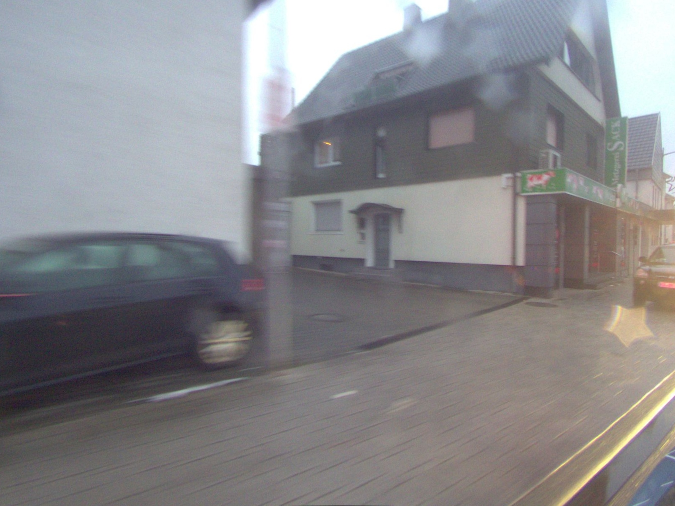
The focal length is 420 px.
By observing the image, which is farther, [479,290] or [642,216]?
[642,216]

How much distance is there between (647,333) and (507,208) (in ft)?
18.5

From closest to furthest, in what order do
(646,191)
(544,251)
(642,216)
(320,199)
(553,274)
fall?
(544,251) < (553,274) < (320,199) < (642,216) < (646,191)

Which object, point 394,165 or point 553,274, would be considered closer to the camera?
point 553,274

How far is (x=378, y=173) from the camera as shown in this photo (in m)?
15.8

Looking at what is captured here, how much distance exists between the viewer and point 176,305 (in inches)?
161

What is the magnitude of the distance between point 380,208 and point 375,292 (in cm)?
493

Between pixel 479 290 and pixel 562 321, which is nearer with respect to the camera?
pixel 562 321

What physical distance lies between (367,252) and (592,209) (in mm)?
9299

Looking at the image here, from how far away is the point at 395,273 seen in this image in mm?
14789

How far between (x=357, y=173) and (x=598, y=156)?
33.8ft

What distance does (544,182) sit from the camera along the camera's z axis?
1198 cm

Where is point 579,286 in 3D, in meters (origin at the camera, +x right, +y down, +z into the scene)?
(8.35, 1.12, 14.32)

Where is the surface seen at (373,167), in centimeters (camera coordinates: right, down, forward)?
(137, -311, 1580)

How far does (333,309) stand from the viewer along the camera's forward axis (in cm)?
834

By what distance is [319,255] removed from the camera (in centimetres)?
1803

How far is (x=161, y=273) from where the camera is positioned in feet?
15.3

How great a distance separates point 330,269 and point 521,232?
8078mm

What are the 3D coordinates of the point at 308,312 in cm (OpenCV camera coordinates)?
(-54, 108, 794)

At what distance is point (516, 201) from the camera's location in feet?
39.4

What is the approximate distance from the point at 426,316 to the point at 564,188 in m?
6.04

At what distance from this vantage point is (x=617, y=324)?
26.3 feet

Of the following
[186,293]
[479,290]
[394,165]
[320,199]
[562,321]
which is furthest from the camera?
[320,199]
